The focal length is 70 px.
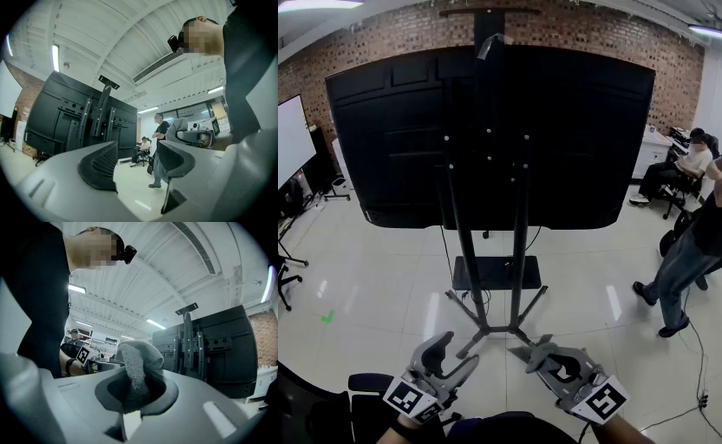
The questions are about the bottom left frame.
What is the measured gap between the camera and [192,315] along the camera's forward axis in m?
1.933

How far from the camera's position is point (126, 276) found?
1272 millimetres

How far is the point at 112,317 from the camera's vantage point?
325.6 cm

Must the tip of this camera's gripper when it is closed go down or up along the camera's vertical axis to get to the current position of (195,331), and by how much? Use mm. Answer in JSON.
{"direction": "up", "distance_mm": 63}

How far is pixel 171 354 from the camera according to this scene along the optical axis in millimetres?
678

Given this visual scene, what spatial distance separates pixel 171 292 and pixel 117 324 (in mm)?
3281

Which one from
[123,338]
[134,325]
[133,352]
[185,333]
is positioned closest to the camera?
[133,352]

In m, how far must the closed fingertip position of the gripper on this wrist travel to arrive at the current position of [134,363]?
0.029

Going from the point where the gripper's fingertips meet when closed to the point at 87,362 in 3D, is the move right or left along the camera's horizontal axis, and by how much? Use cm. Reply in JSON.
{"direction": "left", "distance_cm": 17.3}

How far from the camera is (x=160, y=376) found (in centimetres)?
6.9

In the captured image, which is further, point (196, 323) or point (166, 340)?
point (166, 340)

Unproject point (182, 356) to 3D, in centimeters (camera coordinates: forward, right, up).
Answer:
(52.5, 40.5, -22.1)

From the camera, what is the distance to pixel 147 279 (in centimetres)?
128.9

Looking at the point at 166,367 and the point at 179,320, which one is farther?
the point at 179,320

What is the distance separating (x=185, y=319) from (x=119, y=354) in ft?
2.257

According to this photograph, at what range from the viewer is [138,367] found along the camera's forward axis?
79 millimetres

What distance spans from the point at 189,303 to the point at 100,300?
297.8 cm

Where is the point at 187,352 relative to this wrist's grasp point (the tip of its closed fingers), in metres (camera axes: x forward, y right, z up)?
(0.353, 0.407, -0.111)

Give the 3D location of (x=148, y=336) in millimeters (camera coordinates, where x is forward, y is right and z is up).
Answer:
(4700, 697, -209)

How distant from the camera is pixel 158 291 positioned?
1557 millimetres

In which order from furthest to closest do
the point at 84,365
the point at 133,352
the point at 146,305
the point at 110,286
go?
1. the point at 146,305
2. the point at 110,286
3. the point at 84,365
4. the point at 133,352

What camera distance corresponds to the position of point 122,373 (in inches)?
2.92

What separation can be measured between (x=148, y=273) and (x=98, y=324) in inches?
189.62

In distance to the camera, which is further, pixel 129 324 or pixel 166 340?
pixel 129 324

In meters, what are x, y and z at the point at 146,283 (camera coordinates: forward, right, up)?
(1.402, 0.186, 1.227)

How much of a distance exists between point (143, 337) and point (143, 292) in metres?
3.672

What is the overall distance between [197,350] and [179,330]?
0.970ft
